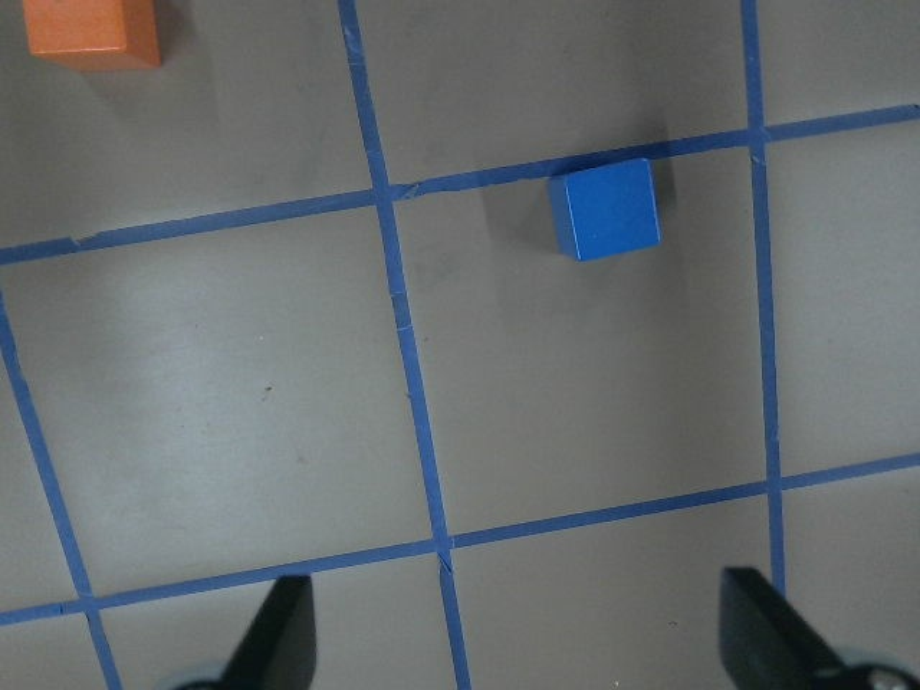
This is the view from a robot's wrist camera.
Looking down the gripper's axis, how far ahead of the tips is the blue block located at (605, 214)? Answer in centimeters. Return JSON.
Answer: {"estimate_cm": 23.0}
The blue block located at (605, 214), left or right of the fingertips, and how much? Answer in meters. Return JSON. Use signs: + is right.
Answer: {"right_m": 0.068}
